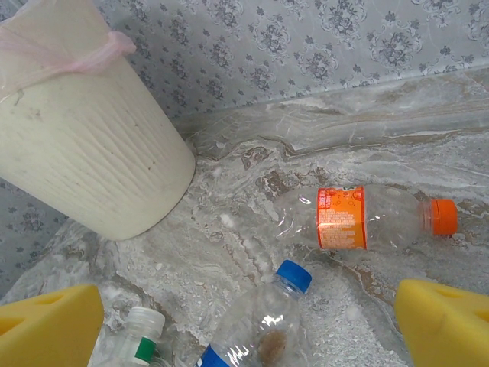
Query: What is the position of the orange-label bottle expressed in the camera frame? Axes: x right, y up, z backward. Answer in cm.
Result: 9.8, -3.0, -25.6
